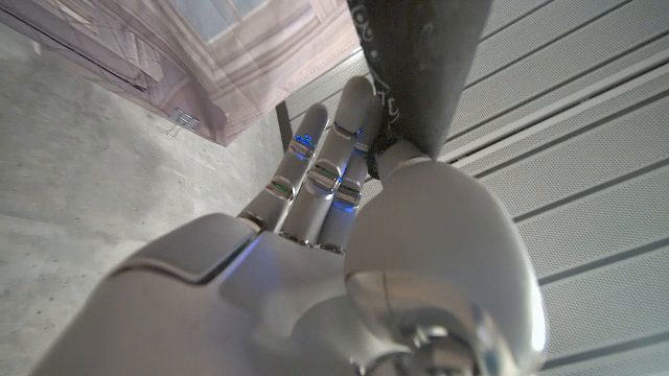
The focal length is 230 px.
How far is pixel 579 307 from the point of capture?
757 millimetres

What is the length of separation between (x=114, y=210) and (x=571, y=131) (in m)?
1.428

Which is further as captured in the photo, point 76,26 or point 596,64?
point 596,64

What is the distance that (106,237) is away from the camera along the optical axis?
1.466 feet

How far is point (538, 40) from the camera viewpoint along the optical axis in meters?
1.028

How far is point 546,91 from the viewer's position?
958mm

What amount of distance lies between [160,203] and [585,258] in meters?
1.296

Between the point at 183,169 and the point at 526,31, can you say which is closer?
the point at 183,169

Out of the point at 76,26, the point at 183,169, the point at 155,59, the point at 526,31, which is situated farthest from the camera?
the point at 526,31

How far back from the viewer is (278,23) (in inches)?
14.37

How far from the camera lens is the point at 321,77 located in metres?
1.509

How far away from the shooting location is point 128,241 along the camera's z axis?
480mm

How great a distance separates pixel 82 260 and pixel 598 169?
56.36 inches

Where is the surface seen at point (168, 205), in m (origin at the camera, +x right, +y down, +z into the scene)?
(-0.434, 0.021, 0.594)

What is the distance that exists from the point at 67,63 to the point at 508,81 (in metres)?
1.407

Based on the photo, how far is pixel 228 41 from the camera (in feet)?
1.276

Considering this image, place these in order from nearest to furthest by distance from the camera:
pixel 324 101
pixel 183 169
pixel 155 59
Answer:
1. pixel 155 59
2. pixel 183 169
3. pixel 324 101

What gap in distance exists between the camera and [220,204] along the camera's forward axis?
760 millimetres

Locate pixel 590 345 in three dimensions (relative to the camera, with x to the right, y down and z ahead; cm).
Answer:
(78.7, 43.0, 72.7)

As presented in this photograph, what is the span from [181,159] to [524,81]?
135.2 cm

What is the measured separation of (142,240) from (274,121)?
3.601 ft

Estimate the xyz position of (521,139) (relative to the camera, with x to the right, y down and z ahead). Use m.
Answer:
(0.741, -0.214, 0.943)
